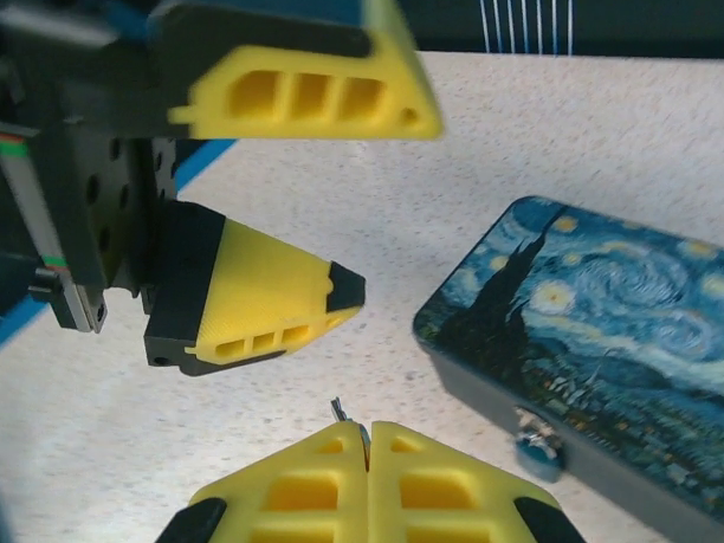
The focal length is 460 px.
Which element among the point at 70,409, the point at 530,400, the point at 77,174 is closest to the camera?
the point at 77,174

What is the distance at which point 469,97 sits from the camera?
546 mm

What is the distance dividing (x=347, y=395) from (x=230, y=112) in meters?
0.284

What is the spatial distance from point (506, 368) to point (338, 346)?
0.168m

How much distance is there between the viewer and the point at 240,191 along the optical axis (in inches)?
23.00

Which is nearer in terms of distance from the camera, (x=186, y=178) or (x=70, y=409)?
(x=70, y=409)

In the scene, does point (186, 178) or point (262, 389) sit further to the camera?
point (186, 178)

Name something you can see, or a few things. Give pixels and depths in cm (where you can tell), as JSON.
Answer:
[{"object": "key", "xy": [338, 409]}, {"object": "painted tin", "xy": [626, 324], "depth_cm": 22.9}, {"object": "padlock", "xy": [537, 451], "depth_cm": 24.7}]

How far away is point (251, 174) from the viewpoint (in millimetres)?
601

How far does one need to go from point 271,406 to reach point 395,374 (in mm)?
102

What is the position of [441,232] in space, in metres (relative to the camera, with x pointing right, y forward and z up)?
(0.072, 0.419, 0.035)

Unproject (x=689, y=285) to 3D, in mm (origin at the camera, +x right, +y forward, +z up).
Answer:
(164, 230, -7)

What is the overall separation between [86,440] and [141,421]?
5.6 centimetres

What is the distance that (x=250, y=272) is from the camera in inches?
6.60

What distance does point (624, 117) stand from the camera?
0.435m

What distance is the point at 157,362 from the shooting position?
0.156 metres

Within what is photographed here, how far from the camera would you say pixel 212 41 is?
76 millimetres

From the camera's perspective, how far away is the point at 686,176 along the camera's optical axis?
367mm
